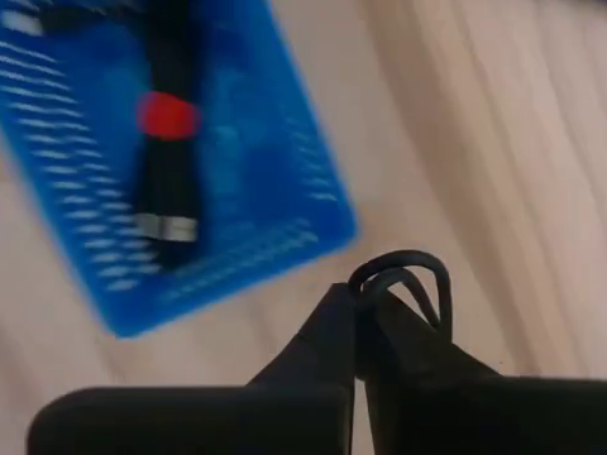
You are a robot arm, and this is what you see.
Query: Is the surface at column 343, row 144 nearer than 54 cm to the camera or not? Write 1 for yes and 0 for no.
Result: 1
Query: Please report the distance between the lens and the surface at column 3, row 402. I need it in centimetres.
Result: Approx. 23.3 cm.
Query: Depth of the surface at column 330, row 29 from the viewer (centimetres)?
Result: Approx. 21.4 cm.
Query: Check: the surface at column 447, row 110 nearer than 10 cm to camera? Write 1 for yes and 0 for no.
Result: 0
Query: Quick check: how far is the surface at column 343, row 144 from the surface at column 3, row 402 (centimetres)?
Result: Approx. 23.9 cm.
